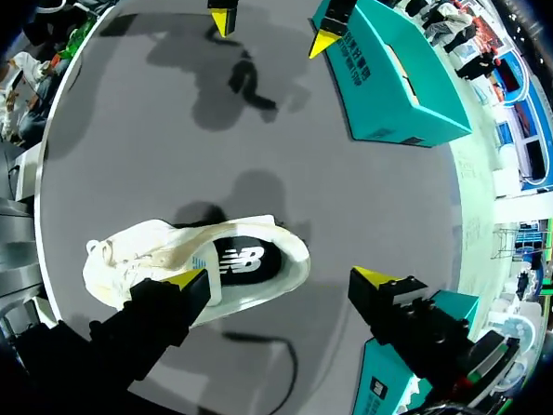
Which one is farther, camera-wise: the dark insole at (243,263) or the tongue at (186,258)?
A) the tongue B) the dark insole
B)
How far back from the lens is pixel (251,313)?
A) 10.1 in B) 17.8 in
A)
How far is the tongue at (186,258) from the dark insole at (243,263)?
A) 0.8 in B) 6.5 in C) 1.6 in D) 3.2 in
D)
